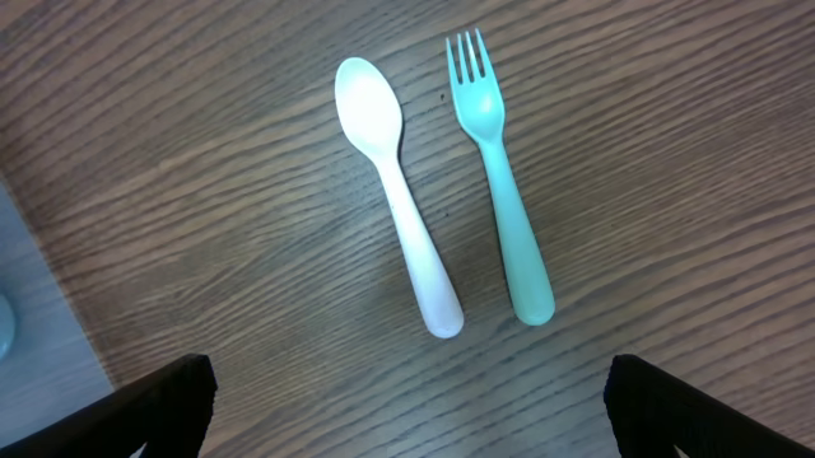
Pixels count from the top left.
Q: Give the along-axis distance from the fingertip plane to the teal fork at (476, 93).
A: 15.5 centimeters
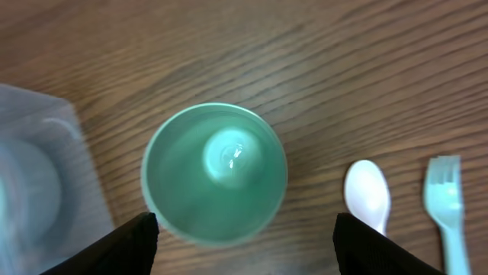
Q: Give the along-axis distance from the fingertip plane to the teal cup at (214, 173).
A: 10.0 centimeters
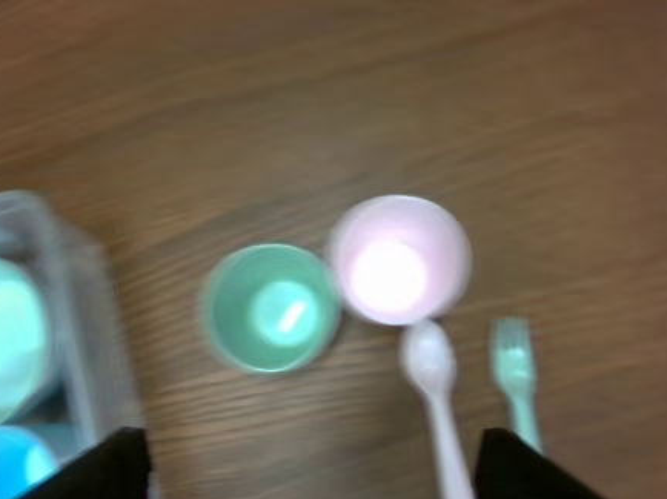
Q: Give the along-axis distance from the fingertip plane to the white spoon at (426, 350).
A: 22.7 centimeters
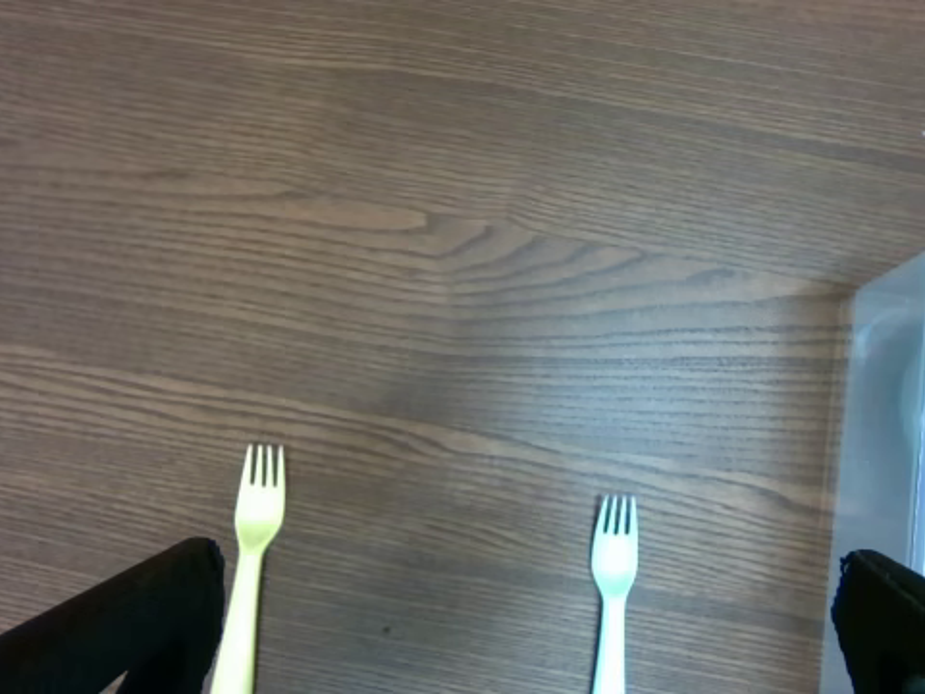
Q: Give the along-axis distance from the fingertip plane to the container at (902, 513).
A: 14.9 centimeters
